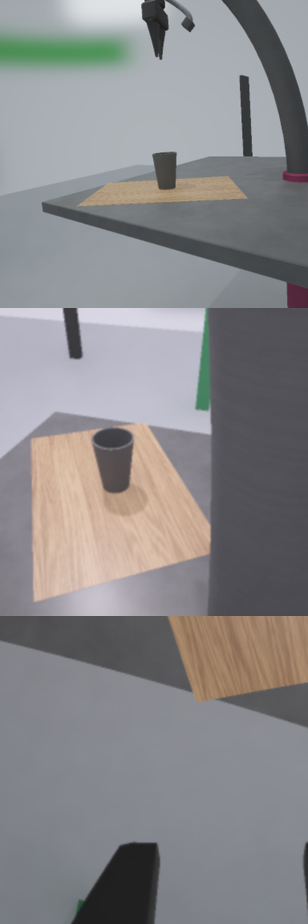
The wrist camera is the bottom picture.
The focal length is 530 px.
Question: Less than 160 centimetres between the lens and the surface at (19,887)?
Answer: No.

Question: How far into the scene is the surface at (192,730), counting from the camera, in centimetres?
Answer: 152.1 centimetres.

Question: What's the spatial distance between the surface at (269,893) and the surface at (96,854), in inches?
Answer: 27.5 inches.

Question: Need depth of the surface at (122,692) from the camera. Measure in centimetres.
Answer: 145.8 centimetres.

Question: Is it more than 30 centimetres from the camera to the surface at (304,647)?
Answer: Yes.

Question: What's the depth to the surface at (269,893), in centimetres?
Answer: 203.5 centimetres.

